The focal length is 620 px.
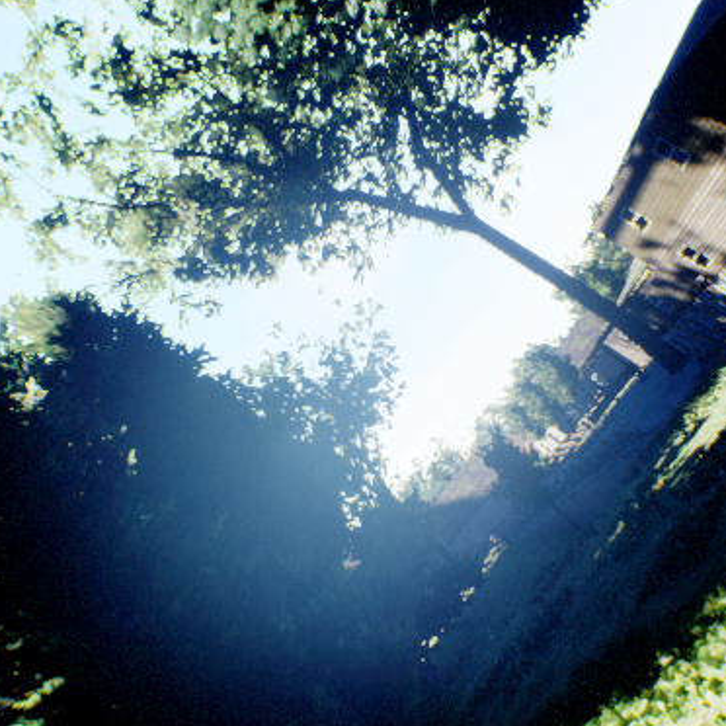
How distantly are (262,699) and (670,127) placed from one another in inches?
1027

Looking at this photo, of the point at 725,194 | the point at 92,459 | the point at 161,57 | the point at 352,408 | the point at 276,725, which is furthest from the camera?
the point at 352,408

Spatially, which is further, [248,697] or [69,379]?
[69,379]

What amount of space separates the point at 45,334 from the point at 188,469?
363 inches

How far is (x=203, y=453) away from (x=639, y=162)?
2359cm

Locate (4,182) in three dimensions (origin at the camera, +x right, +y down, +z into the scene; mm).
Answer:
(-14177, -7155, 25736)

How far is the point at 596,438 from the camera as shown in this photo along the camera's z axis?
55.9 feet

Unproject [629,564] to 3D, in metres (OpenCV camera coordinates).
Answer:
(3.93, 2.98, 8.95)

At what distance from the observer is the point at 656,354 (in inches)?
822

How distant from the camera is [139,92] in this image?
21176 mm

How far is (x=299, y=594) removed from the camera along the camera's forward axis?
23978 millimetres

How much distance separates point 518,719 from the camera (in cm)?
867

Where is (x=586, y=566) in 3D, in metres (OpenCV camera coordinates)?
(4.31, 3.93, 11.74)

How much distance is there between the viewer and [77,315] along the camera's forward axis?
2963 cm

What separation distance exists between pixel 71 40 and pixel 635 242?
27047mm

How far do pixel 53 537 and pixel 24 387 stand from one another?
1818 centimetres

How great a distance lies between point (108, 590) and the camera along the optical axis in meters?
11.6

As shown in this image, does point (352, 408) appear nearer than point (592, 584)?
No

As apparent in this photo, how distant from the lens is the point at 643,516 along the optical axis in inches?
407

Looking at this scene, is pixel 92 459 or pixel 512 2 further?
pixel 512 2

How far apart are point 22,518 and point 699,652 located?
36.9 ft

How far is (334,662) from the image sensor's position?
1211cm

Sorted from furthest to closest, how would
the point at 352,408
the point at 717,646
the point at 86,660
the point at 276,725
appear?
the point at 352,408 → the point at 276,725 → the point at 86,660 → the point at 717,646
